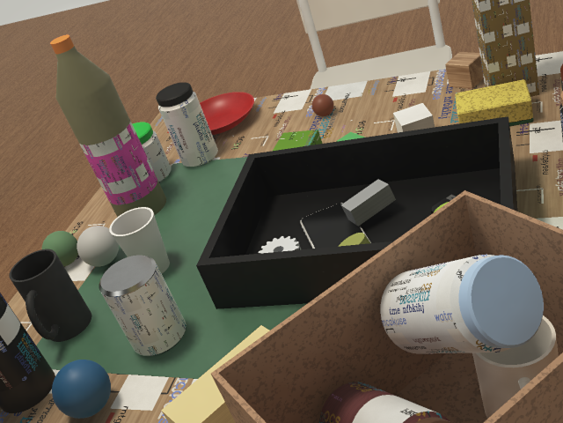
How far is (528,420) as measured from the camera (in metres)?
0.497

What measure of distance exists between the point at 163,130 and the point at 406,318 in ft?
3.091

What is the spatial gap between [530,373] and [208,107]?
3.188 ft

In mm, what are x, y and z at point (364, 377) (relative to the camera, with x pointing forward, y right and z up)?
(691, 81, -161)

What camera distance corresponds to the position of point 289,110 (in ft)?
4.426

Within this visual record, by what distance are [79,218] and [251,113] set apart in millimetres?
387

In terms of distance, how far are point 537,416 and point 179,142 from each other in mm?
862

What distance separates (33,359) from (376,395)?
45.8cm

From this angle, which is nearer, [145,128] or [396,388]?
[396,388]

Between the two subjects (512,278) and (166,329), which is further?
(166,329)

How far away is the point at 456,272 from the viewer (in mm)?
558

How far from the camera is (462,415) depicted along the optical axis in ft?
2.245

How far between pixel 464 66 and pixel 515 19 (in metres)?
0.140

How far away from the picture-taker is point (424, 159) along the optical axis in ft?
3.318

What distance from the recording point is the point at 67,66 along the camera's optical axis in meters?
1.044

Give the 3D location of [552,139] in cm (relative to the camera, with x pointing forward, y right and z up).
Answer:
(101.8, 38.5, 10.2)

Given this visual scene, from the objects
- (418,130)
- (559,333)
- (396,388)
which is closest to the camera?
(559,333)

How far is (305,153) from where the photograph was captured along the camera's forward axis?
1.050 metres

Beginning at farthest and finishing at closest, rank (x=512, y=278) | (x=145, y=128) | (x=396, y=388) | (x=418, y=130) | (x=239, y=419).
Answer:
(x=145, y=128), (x=418, y=130), (x=396, y=388), (x=239, y=419), (x=512, y=278)

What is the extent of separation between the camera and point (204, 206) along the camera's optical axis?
1152 mm

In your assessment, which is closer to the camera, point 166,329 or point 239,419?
point 239,419

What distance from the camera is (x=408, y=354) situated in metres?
0.717

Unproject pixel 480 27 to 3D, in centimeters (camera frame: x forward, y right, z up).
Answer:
(108.9, 30.4, 28.0)
